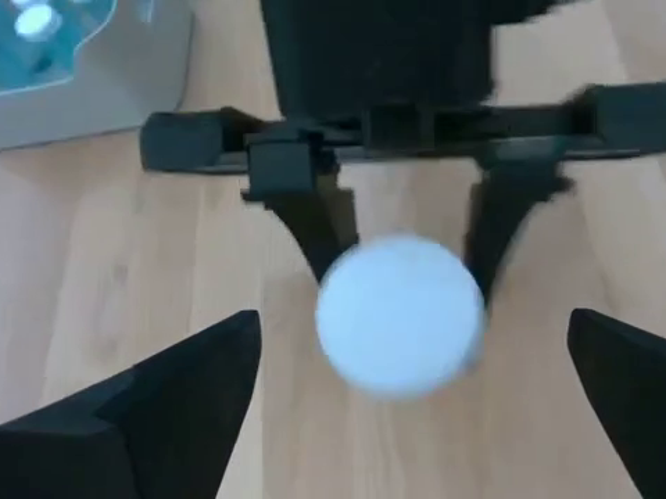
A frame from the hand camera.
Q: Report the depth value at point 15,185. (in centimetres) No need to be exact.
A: Somewhere near 35 cm.
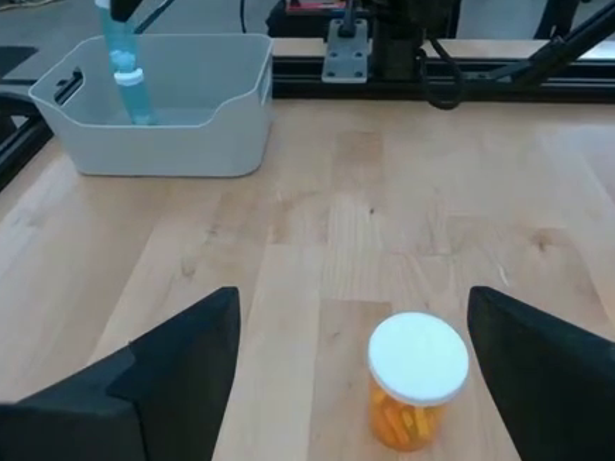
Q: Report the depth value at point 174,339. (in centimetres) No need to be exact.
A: Somewhere near 8 cm.
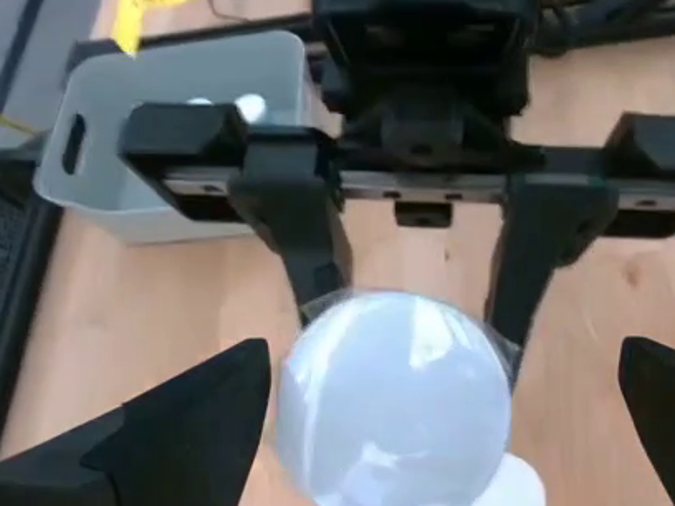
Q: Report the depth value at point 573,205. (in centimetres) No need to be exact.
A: Somewhere near 14 cm.
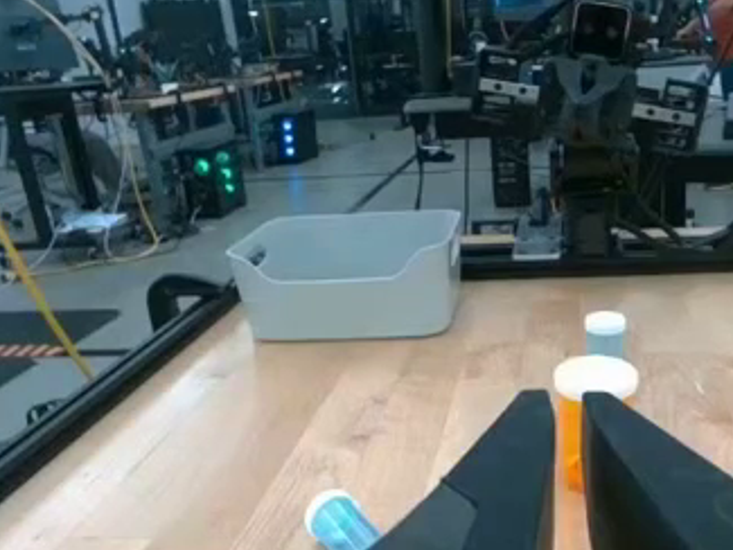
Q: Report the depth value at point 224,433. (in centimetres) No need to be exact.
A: Somewhere near 51 cm.
